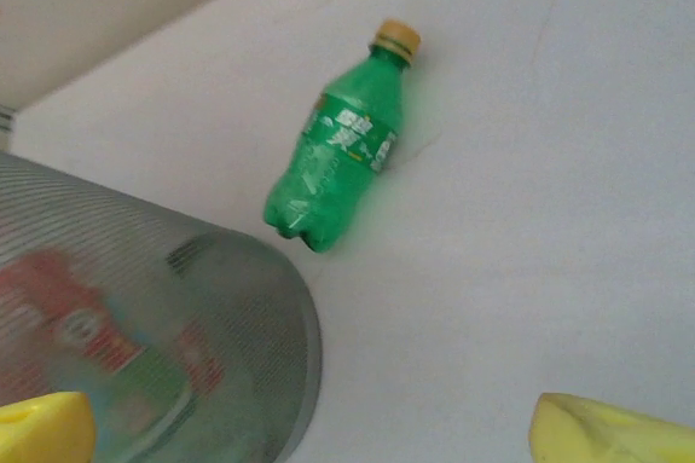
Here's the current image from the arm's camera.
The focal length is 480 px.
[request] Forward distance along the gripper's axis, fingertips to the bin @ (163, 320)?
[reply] 14.0cm.
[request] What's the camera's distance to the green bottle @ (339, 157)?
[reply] 30.9cm.
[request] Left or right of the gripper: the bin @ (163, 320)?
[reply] Left.
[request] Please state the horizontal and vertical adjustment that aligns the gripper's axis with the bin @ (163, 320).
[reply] Left by 7.9cm and down by 7.7cm.
